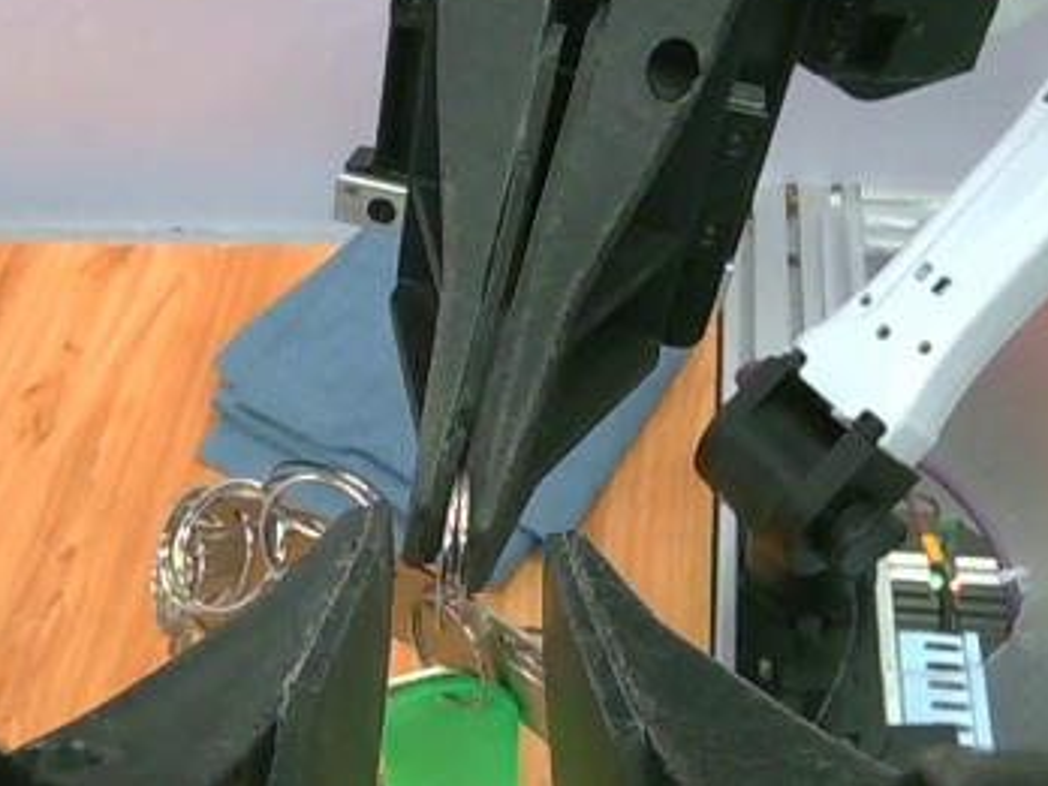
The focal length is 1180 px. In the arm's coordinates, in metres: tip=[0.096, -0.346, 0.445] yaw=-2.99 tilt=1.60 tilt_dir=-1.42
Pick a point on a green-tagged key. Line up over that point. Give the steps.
Green-tagged key: pixel (450, 772)
Going straight down, the gripper lands at: (478, 626)
Gap right in the image ≈ -0.005 m
Gap up in the image ≈ -0.014 m
Image right, in the arm's axes = (cos(yaw), sin(yaw)) = (cos(-2.99), sin(-2.99)) = (-0.989, -0.151)
Image up, in the arm's axes = (-sin(yaw), cos(yaw)) = (0.151, -0.989)
Move = gap right * image right + gap up * image up = -0.005 * (-0.989, -0.151) + (-0.014) * (0.151, -0.989) = (0.003, 0.015) m
Target = tip + move = (0.096, -0.346) + (0.003, 0.015) = (0.099, -0.331) m
Length of the move = sqrt(0.003^2 + 0.015^2) = 0.015 m
Lined up already (within 0.02 m)? 0.015 < 0.02, so yes
